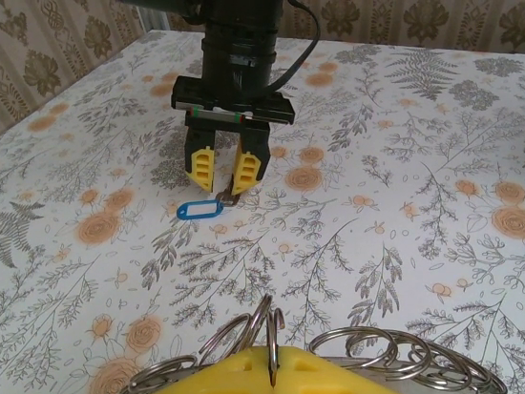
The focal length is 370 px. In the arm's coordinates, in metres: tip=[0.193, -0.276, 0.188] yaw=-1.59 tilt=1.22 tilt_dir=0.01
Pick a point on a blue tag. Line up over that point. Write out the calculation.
Blue tag: pixel (203, 209)
Where the gripper would land: below the image
Offset right in the image ≈ -0.084 m
Offset up in the image ≈ 0.240 m
Image right, in the arm's axes = (cos(yaw), sin(yaw)) = (cos(-1.59), sin(-1.59)) = (-0.019, -1.000)
Image up, in the arm's axes = (-sin(yaw), cos(yaw)) = (1.000, -0.019)
Move = offset right * image right + offset up * image up = -0.084 * (-0.019, -1.000) + 0.240 * (1.000, -0.019) = (0.242, 0.079) m
Goal = tip + move = (0.193, -0.276) + (0.242, 0.079) = (0.435, -0.197) m
Distance to move = sqrt(0.242^2 + 0.079^2) = 0.255 m
Lined up already (within 0.02 m)? 0.255 >= 0.02, so no
